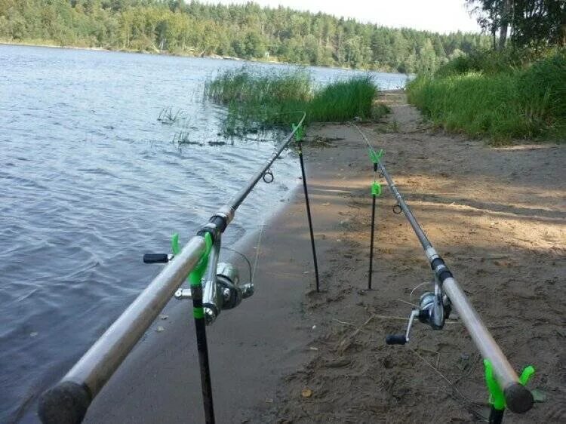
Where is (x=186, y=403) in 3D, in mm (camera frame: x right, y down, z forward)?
(-555, 1095, 3096)

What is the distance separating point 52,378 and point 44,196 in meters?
5.27

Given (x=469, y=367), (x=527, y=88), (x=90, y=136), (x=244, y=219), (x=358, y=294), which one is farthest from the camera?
(x=90, y=136)

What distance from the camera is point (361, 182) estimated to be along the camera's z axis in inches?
362

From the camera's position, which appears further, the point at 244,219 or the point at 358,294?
the point at 244,219

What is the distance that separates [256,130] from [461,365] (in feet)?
45.1

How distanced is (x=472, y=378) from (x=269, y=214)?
185 inches

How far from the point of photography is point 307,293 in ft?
15.0

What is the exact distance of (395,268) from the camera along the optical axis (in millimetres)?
4949

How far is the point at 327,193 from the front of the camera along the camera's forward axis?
8438 millimetres

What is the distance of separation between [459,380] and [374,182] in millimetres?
1434

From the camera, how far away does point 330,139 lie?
1386cm

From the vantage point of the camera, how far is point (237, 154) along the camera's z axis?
43.5 ft

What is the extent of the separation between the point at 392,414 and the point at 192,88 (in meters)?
31.9

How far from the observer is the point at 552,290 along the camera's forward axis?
4.28 meters

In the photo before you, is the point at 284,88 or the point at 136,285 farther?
the point at 284,88

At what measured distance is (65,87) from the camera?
26594 millimetres

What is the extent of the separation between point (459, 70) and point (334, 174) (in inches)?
546

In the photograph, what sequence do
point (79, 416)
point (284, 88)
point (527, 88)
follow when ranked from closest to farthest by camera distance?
point (79, 416)
point (527, 88)
point (284, 88)

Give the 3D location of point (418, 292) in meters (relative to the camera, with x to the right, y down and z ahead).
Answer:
(1.10, 0.65, 4.39)

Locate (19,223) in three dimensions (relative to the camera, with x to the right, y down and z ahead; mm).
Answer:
(-3335, 148, 6855)

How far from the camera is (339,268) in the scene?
16.7 feet
